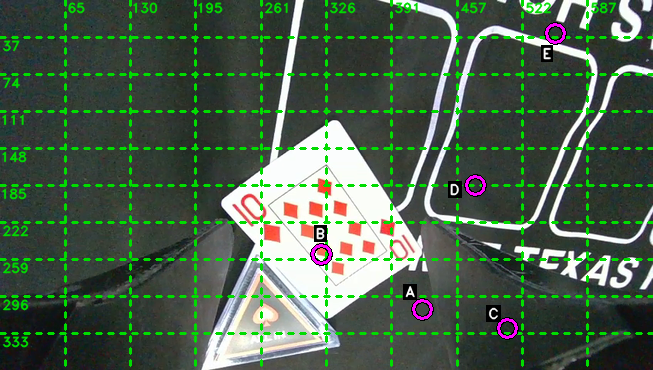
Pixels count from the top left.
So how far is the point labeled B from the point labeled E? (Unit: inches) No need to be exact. About 6 inches
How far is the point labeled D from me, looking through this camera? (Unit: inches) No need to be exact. About 7 inches
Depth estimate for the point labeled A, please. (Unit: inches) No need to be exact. About 8 inches
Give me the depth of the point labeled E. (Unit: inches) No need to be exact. About 6 inches
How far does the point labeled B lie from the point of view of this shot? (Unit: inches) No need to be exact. About 7 inches
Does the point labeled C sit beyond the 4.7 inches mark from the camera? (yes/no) No
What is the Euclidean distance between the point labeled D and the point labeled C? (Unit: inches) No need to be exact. About 4 inches
